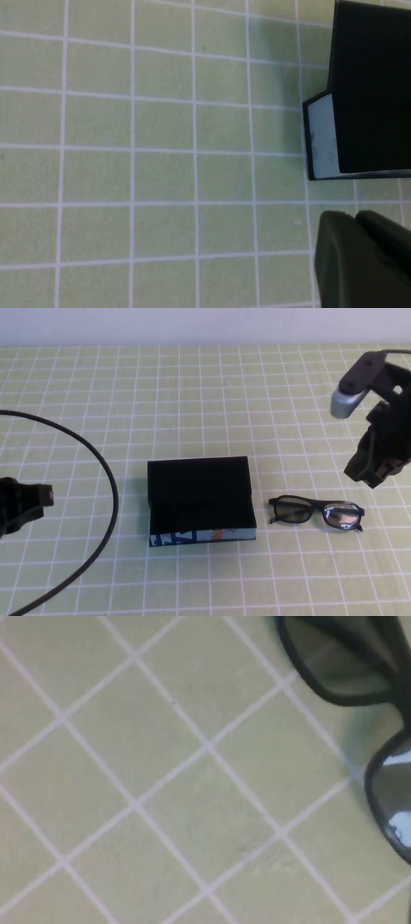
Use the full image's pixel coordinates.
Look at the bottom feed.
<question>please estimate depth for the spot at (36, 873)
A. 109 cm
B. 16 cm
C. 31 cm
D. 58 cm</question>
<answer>C</answer>
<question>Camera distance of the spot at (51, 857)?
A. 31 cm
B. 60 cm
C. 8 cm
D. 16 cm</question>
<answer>A</answer>
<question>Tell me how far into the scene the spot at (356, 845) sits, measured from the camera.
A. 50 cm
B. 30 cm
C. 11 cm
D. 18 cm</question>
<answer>B</answer>
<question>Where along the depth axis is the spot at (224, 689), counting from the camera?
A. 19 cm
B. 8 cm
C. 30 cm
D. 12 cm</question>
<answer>C</answer>
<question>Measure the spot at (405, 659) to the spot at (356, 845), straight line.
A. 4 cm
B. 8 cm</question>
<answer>B</answer>
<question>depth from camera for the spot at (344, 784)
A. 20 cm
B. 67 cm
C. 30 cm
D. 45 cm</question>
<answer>C</answer>
